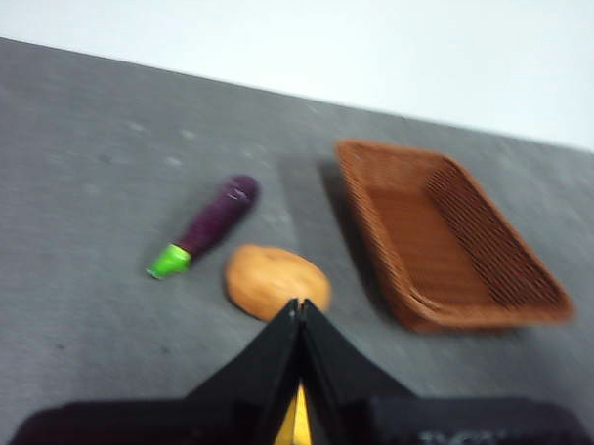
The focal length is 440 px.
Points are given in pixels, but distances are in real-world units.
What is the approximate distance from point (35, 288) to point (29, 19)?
47.2cm

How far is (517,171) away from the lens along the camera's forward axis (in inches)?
32.44

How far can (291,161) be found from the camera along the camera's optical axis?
2.028 ft

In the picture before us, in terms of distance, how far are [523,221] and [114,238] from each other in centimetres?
58.0

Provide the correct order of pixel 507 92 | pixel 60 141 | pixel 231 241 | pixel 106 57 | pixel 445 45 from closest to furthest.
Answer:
pixel 231 241
pixel 60 141
pixel 106 57
pixel 445 45
pixel 507 92

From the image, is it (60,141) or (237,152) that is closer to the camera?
(60,141)

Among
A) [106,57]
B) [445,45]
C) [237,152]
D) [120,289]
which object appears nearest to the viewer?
[120,289]

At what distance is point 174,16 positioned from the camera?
0.666 meters

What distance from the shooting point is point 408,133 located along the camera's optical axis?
2.680 ft

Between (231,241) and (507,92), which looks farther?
(507,92)

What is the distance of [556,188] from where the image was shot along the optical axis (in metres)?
0.815

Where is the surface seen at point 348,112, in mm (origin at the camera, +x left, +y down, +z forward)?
(-93, -200, 808)

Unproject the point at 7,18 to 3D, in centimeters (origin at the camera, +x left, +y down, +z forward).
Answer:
(40.5, -28.7, 62.3)

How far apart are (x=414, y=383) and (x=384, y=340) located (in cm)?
4.6

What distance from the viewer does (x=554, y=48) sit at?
83.4 centimetres

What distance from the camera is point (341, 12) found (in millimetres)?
710

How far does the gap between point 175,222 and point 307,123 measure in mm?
343

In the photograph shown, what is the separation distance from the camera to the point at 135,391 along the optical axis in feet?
1.026

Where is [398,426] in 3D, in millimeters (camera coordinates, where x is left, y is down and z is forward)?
(-12, 24, 53)

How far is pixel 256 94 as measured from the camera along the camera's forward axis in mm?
753

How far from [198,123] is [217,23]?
17.9 cm

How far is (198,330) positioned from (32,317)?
12.2 centimetres

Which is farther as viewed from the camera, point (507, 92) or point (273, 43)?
point (507, 92)
